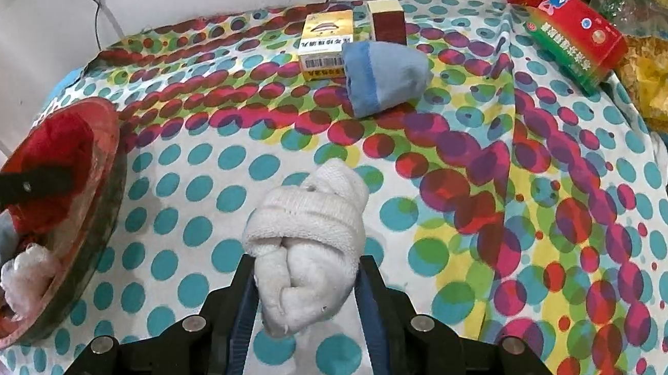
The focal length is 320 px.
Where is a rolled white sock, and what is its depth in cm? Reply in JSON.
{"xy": [308, 235], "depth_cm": 10.6}
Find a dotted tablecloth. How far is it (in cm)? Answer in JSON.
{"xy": [461, 225], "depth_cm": 17.3}
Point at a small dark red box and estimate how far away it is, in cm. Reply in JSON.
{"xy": [387, 23], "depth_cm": 22.9}
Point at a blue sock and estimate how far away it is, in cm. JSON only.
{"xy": [382, 77], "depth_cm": 22.1}
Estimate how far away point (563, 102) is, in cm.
20.7
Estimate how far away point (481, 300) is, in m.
0.14
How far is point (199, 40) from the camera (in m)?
0.40
